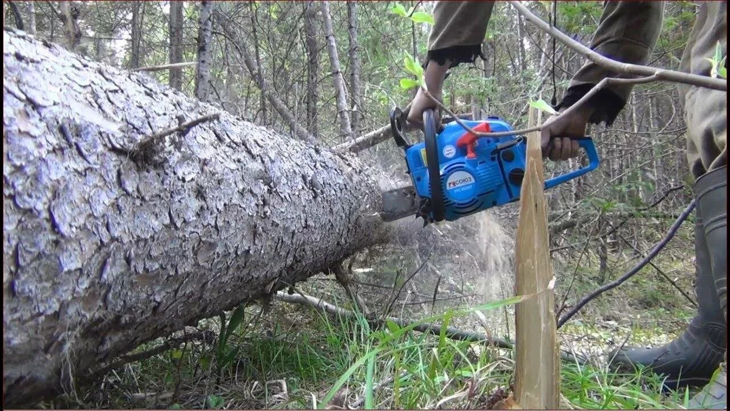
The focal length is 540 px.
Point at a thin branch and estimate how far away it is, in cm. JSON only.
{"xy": [403, 322], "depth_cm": 127.8}
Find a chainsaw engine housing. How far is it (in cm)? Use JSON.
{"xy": [471, 168], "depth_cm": 135.3}
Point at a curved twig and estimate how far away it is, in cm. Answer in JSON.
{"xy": [632, 270], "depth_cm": 122.1}
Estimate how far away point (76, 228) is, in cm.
72.7
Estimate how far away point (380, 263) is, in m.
1.684
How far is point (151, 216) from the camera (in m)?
0.817
